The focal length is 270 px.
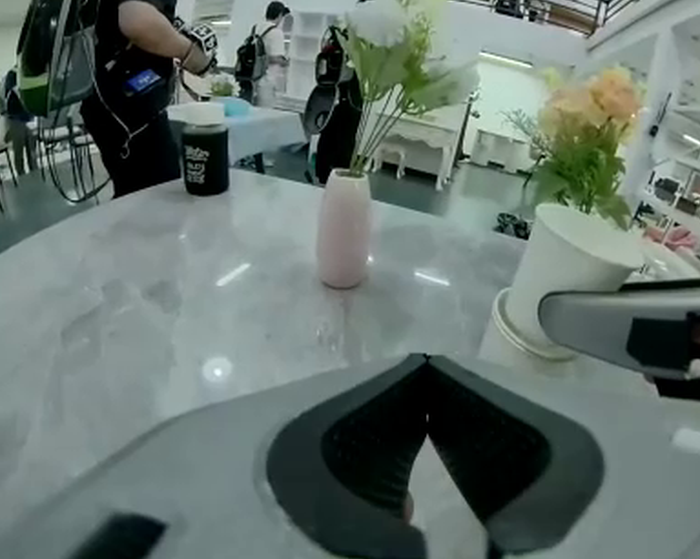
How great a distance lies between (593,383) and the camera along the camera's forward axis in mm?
208

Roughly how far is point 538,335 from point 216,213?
0.46 m

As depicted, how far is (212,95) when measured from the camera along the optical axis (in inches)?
49.63

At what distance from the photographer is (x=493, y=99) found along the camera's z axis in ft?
11.92

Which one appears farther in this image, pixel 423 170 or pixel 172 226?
pixel 423 170

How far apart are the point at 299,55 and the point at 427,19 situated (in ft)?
12.62

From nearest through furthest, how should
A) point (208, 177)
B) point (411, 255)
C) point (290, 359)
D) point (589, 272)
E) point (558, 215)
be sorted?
point (589, 272) < point (558, 215) < point (290, 359) < point (411, 255) < point (208, 177)

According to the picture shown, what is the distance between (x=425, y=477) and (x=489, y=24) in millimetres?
5180

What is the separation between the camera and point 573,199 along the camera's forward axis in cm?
20.5

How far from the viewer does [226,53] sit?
310.4 cm

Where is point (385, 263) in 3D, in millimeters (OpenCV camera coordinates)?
(47, -21, 370)

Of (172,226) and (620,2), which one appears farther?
(620,2)

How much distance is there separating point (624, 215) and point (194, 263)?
482mm

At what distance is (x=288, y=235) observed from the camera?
0.41 m

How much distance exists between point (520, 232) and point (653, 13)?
285.4cm

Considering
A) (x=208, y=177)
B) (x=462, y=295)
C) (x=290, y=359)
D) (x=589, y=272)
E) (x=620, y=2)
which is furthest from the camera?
(x=620, y=2)

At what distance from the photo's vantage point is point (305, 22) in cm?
264.0

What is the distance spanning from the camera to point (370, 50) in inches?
7.24

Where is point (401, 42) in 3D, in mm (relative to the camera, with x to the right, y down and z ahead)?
(31, -192, 172)

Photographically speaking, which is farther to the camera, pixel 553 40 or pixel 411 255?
pixel 553 40

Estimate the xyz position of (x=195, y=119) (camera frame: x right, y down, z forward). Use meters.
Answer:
(-0.275, -0.250, 0.410)

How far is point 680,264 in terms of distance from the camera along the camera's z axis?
1.30m

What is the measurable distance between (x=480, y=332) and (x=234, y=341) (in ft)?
0.78
